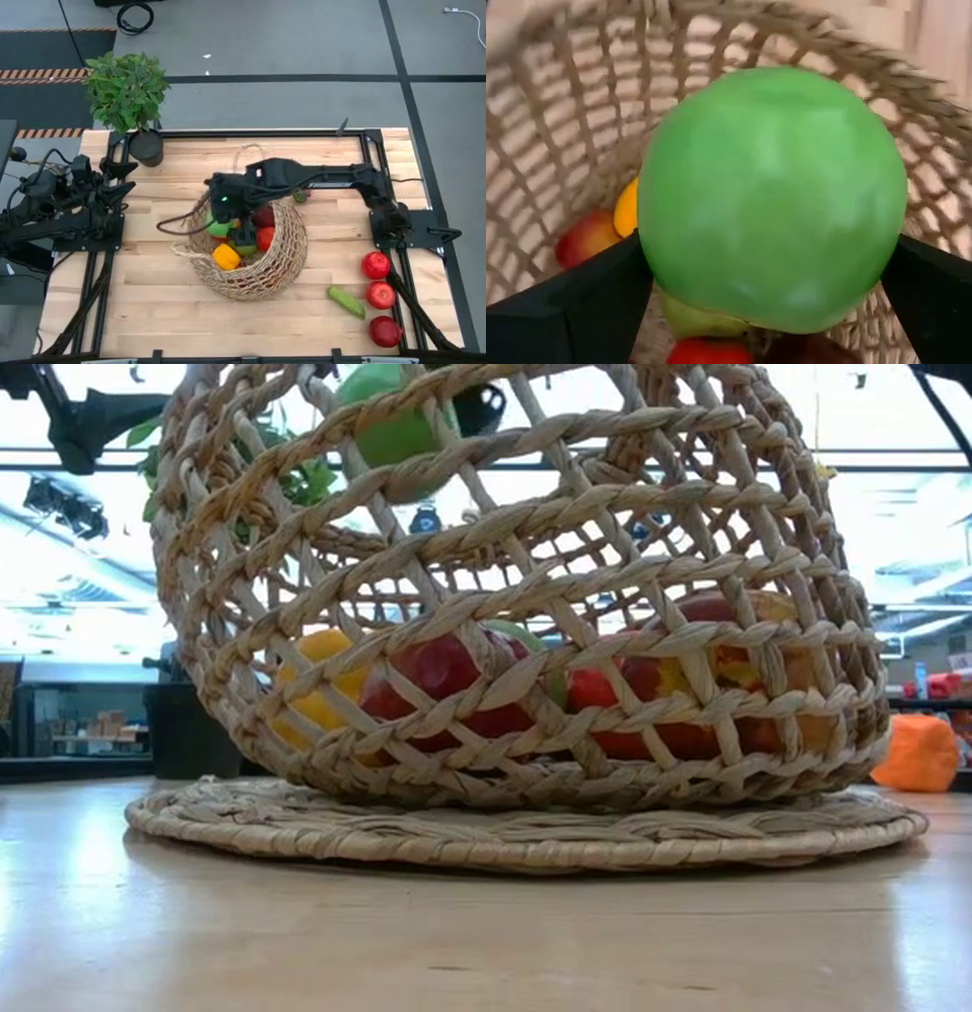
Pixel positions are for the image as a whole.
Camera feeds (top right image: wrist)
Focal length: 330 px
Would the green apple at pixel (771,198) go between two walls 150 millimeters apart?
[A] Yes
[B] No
A
